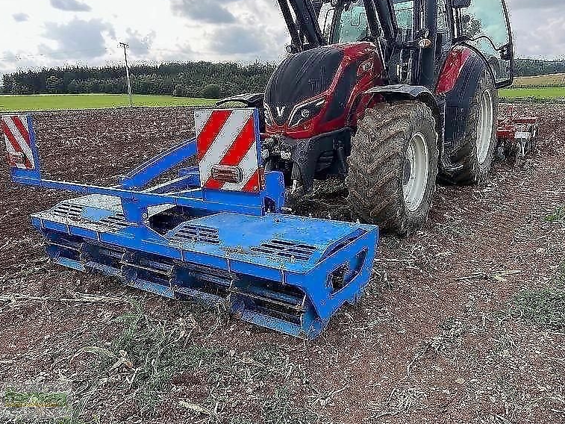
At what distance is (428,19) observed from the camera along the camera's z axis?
5.04m

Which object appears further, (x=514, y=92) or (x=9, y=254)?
(x=514, y=92)

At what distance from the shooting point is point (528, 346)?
3023mm

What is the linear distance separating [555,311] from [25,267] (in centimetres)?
418

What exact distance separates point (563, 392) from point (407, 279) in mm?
1463

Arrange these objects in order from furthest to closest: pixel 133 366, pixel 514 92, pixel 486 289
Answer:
pixel 514 92, pixel 486 289, pixel 133 366

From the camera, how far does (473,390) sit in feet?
8.82

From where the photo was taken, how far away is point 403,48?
5017 mm

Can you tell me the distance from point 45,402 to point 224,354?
100cm

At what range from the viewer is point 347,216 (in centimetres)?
521

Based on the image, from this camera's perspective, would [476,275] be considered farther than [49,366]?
Yes

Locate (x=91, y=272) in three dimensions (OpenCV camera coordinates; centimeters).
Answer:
(-157, 49, 408)

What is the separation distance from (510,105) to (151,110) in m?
12.0

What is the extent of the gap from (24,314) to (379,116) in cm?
316

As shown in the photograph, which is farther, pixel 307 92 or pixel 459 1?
pixel 459 1

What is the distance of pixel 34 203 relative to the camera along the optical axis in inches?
237

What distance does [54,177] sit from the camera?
25.0ft

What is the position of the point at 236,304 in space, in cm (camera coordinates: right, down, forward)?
(-31, 61, 330)

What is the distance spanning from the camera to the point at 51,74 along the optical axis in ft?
111

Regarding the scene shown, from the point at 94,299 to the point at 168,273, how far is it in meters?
0.62

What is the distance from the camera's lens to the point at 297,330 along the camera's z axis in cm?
308

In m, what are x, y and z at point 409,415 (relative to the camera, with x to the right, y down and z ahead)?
(0.65, 1.04, 2.54)

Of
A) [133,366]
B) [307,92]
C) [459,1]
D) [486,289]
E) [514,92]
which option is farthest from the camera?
[514,92]
